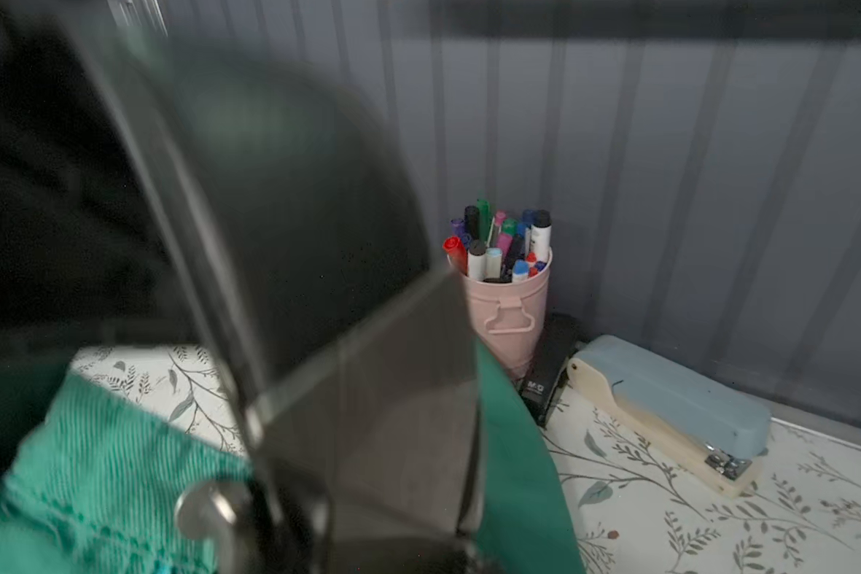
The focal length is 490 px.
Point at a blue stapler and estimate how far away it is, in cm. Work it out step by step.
Location: (701, 422)
Opposite edges: (648, 440), (693, 371)
Span in pixels = √((693 − 648)² + (440 − 371)²) = 82 px
Actual span ≈ 6.5 cm
Depth = focal length × actual span / span in pixels = 490 × 6.5 / 82 = 38.8 cm
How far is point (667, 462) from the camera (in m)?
0.40
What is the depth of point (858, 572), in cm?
32.5
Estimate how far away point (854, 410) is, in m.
0.41
